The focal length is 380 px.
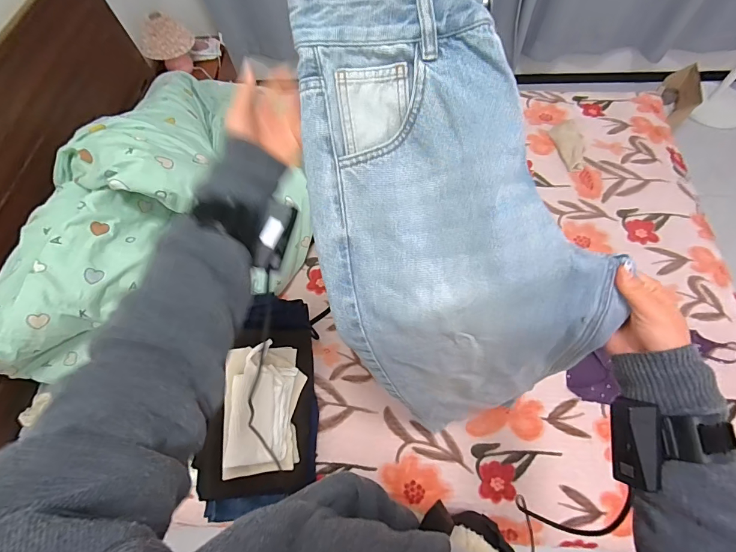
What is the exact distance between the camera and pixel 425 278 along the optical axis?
1.163ft

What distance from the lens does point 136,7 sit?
162.6cm

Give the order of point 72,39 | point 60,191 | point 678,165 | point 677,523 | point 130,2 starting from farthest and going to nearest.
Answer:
point 130,2, point 678,165, point 72,39, point 60,191, point 677,523

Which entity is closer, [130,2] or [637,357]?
[637,357]

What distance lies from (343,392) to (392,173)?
2.573ft

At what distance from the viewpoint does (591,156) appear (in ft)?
4.323

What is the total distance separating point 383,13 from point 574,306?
11.89 inches

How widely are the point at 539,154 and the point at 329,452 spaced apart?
1158 millimetres

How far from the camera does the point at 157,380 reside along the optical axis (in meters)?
0.284

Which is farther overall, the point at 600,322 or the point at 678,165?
the point at 678,165

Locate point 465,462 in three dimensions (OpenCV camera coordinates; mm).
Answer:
(236, 451, 917)

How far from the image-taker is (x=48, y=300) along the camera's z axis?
74.5 cm

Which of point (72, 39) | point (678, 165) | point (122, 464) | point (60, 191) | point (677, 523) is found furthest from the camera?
point (678, 165)

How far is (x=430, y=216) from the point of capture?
35.0 centimetres

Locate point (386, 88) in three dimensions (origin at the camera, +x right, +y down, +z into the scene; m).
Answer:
(0.017, -0.168, 0.340)

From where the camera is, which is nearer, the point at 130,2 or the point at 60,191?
the point at 60,191

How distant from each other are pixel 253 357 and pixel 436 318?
599mm

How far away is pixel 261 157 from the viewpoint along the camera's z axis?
15.52 inches

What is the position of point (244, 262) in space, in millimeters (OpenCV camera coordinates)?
(-118, -13, 362)

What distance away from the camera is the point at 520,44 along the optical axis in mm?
1701

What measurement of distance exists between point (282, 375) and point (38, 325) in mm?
484

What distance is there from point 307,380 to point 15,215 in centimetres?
86.7

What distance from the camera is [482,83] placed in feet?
1.034
